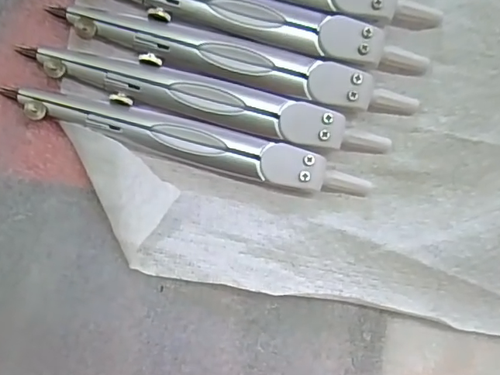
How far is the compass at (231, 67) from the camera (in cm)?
17.8
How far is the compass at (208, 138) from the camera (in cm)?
17.8
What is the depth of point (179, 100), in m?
0.17
